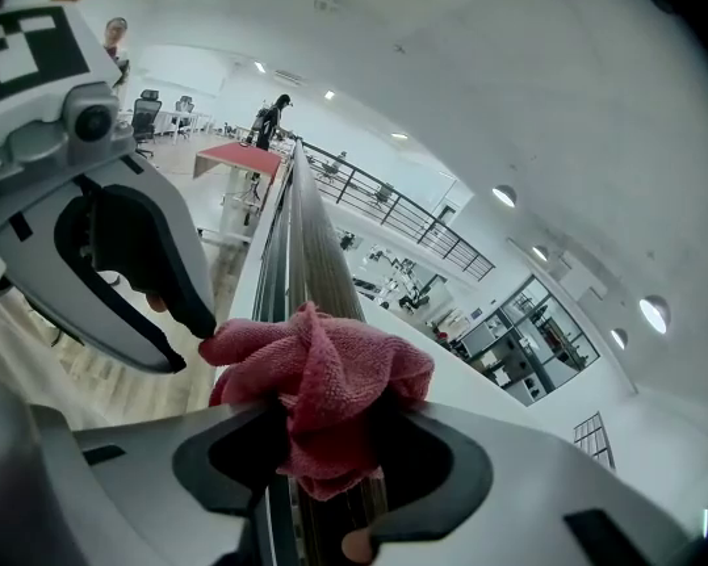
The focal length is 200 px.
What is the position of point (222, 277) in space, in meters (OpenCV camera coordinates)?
(-1.076, -0.055, 1.427)

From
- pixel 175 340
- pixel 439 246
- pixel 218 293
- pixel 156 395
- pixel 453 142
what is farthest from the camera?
pixel 439 246

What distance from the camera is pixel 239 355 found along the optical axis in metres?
0.10

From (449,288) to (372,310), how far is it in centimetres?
653.6

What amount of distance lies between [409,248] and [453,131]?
2955 mm

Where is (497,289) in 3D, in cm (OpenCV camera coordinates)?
(535.2, 18.3, 668.5)

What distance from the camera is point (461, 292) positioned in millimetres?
7675

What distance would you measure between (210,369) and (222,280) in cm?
77.8

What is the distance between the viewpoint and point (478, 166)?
4006 mm

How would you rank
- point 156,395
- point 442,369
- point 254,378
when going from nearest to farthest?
1. point 254,378
2. point 156,395
3. point 442,369

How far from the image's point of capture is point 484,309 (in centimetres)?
693.6

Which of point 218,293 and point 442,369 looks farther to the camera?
point 442,369

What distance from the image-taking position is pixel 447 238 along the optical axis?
5.74 m

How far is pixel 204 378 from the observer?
838mm

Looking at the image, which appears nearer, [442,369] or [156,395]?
[156,395]

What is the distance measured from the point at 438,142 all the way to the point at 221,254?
4.67 metres

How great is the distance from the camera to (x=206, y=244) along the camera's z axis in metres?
1.61

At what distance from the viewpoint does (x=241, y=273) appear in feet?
4.71

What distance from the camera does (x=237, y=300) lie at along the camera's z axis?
4.058 feet

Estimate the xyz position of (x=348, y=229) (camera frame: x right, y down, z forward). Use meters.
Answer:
(-0.114, -1.281, 4.649)

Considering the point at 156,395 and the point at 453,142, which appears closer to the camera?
the point at 156,395

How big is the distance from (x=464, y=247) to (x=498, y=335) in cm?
356.2

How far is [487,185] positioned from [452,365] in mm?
5081
